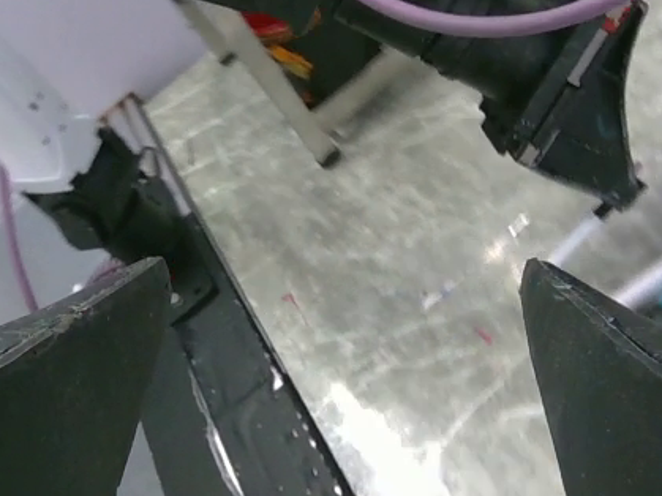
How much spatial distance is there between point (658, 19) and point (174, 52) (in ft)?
1.93

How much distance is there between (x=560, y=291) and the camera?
0.12 metres

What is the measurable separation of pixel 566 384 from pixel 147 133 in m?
0.71

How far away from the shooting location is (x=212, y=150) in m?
0.68

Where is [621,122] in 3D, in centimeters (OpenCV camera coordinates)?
(15.9, -6.9, 32.7)

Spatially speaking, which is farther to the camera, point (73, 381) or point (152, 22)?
point (152, 22)

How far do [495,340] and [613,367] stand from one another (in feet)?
1.08

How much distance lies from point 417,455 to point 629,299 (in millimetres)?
165

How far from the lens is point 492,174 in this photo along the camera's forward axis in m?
0.48

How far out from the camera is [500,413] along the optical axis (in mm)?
391

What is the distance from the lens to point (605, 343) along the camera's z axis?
0.320 ft

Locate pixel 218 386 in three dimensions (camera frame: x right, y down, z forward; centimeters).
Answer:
(-8.8, 10.8, 50.6)

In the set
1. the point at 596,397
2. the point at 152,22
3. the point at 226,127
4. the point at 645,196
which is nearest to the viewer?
the point at 596,397

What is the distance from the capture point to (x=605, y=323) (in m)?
0.10

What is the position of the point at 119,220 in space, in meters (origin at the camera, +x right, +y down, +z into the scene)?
(-0.183, -0.025, 0.549)

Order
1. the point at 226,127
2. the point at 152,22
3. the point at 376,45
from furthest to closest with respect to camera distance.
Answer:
1. the point at 152,22
2. the point at 226,127
3. the point at 376,45

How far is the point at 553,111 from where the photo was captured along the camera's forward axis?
1.005 feet

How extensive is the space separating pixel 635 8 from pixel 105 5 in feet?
2.12

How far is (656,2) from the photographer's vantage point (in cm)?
48.7

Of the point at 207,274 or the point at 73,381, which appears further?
the point at 207,274

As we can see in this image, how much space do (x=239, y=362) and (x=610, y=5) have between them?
37.9 centimetres

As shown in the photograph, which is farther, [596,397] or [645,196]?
[645,196]

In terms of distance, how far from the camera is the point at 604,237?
16.21 inches
